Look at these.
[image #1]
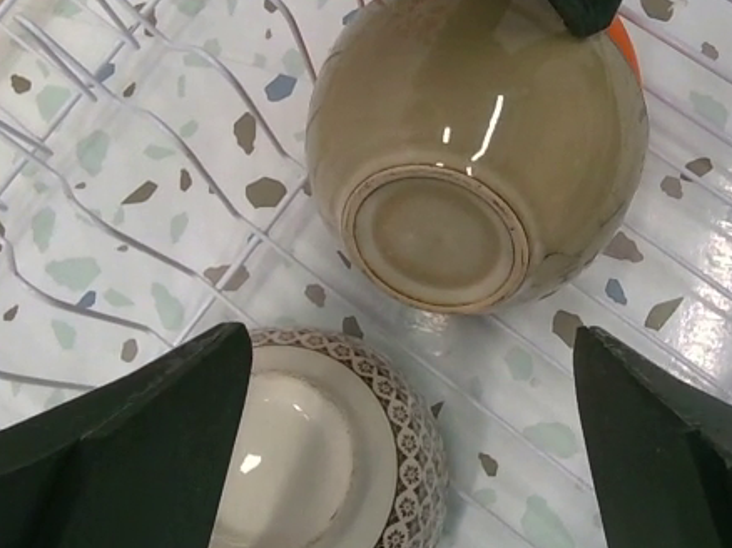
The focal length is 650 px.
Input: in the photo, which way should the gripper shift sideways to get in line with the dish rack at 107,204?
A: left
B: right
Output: A
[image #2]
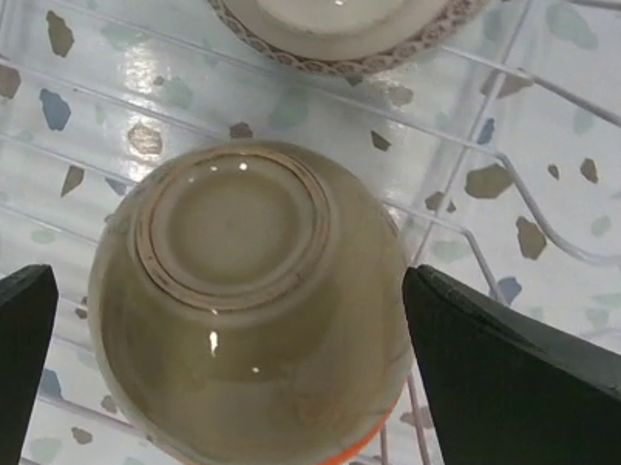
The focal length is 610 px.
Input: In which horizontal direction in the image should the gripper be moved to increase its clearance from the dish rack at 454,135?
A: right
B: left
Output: B
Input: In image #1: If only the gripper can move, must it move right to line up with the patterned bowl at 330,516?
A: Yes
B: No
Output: B
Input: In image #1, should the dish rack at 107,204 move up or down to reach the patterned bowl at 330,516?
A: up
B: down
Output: B
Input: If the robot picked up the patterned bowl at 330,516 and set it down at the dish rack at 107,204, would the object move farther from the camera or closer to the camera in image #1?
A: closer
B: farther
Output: B
